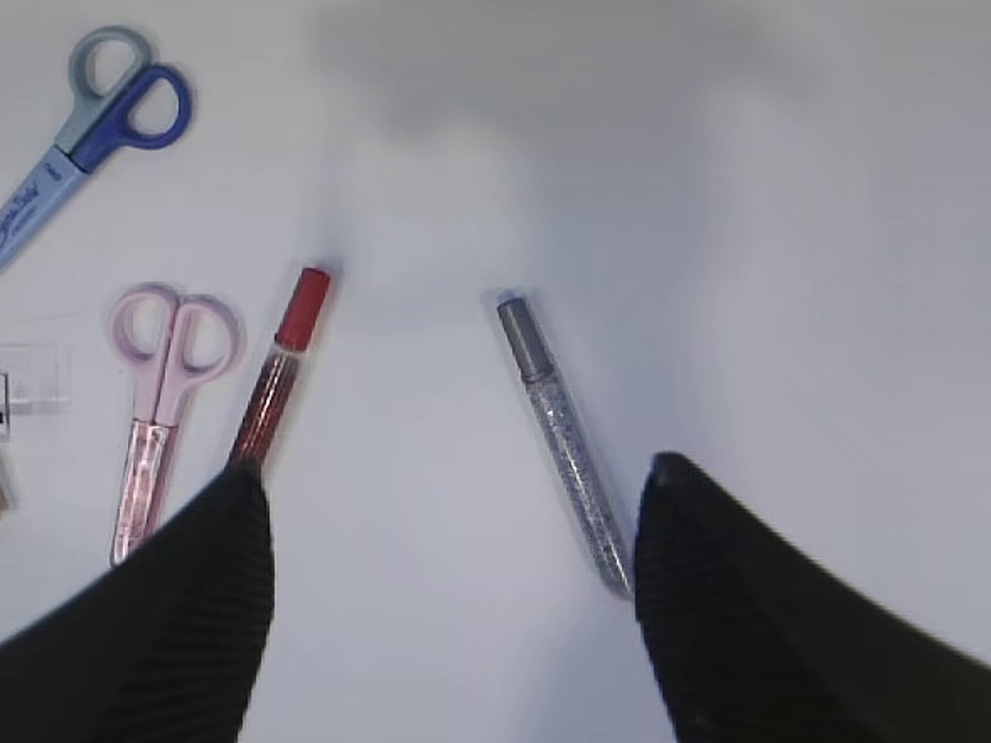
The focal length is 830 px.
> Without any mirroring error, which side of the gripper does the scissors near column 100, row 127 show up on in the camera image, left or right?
Left
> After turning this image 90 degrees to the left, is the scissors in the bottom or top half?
Bottom
